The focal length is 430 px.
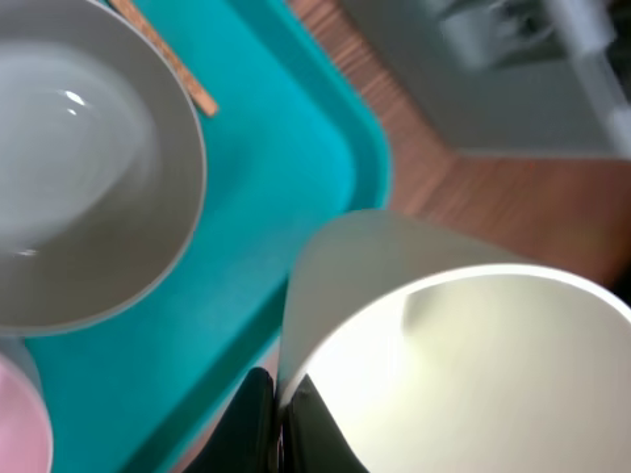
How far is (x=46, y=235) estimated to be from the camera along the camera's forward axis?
17.8 cm

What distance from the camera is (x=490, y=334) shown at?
0.128m

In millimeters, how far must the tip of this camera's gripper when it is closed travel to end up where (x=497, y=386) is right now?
66

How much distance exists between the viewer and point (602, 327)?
9.7 cm

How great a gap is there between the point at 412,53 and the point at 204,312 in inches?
6.67

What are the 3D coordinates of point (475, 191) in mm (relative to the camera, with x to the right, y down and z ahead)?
(103, -30, 287)

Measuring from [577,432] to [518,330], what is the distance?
0.088ft

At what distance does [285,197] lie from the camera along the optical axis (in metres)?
0.229

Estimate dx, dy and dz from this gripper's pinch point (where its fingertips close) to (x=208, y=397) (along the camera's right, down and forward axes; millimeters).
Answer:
(-50, 55, 137)

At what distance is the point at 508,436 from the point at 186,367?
16.9cm

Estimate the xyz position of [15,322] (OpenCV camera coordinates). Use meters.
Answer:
(-0.109, 0.031, 0.145)

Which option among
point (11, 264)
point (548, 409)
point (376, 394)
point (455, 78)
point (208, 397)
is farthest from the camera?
point (208, 397)

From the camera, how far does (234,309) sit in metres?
0.234

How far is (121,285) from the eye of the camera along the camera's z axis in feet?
0.550

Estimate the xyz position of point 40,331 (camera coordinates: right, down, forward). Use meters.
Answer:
(-0.100, 0.035, 0.146)

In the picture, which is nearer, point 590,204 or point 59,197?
point 59,197

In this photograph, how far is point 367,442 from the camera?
0.131m

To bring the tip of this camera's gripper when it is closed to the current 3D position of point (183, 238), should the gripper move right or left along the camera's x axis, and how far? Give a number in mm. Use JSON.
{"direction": "left", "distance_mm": 43}

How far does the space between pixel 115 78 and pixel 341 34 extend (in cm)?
11.6

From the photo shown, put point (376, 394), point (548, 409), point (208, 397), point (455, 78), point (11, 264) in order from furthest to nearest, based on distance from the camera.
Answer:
point (208, 397)
point (455, 78)
point (11, 264)
point (376, 394)
point (548, 409)

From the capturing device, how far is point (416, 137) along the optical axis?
0.257 m

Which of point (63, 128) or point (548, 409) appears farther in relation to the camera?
point (63, 128)

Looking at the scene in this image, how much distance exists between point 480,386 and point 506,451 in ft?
0.059

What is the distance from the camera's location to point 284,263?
0.239 m

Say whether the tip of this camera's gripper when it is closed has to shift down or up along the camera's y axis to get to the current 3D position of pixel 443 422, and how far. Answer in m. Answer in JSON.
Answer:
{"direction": "down", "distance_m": 0.021}

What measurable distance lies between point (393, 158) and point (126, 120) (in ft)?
0.486

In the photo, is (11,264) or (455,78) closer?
(11,264)
